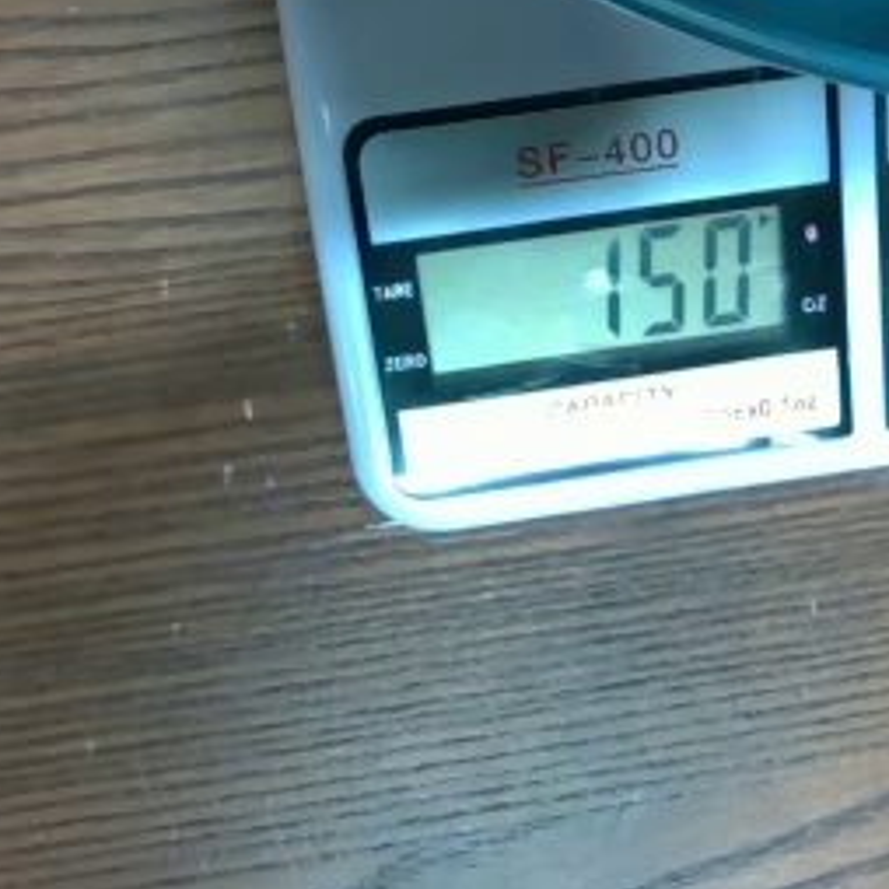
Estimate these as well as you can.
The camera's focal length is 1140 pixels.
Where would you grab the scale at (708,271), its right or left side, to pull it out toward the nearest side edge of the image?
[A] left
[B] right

B

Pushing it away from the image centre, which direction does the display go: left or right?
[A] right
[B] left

A

